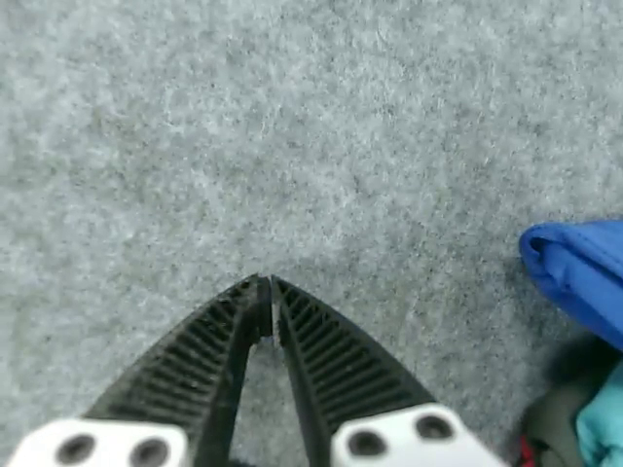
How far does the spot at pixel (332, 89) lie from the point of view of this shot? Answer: about 14.9 cm
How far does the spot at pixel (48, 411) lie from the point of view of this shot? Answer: about 13.1 cm
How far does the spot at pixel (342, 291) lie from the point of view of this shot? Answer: about 14.7 cm
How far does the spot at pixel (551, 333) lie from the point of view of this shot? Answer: about 16.0 cm
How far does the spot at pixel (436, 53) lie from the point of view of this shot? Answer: about 15.6 cm
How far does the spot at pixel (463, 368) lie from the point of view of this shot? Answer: about 15.3 cm
